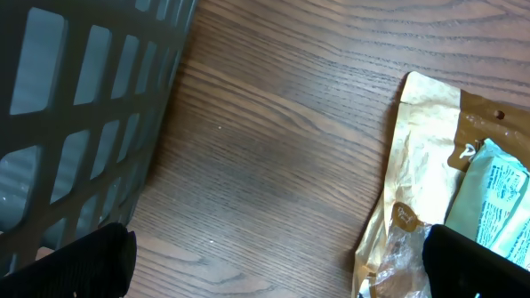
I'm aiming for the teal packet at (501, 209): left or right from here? Easy: right.
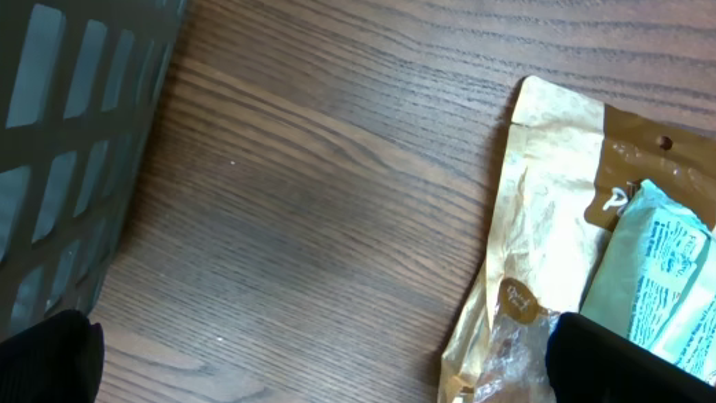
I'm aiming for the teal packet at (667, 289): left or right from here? Easy: right.
